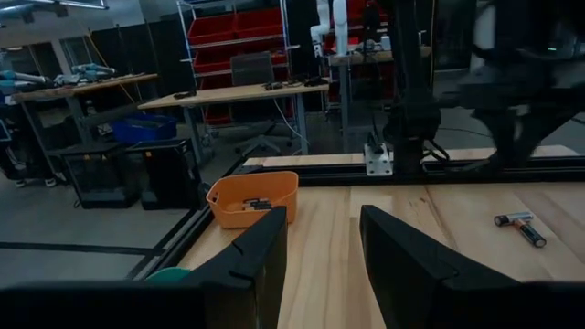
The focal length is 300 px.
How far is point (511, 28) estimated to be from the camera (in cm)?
31.3

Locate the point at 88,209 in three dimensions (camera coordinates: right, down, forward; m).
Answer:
(-1.788, 0.368, 2.541)

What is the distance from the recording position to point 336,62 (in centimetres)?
239.8

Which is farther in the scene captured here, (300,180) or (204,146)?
(204,146)

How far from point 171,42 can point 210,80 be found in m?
0.805

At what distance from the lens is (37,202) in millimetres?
2812

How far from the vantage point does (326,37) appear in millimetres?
2474

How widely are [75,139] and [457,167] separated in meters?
3.777

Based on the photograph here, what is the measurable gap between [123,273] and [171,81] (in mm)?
2790

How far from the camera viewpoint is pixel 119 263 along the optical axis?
1.794 m

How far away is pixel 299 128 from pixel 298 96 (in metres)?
0.329

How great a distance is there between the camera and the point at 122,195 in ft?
8.176

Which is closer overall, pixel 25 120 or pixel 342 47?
pixel 342 47

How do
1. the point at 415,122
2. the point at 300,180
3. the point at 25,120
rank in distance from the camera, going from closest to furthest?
the point at 415,122 → the point at 300,180 → the point at 25,120

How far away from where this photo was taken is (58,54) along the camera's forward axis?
422.3 cm

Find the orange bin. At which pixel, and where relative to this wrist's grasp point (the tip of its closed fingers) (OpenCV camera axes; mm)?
(253, 193), offset (-88, 31, 459)

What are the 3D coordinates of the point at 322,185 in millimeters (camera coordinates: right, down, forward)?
(58, 37, 618)

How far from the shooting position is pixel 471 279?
0.057 meters
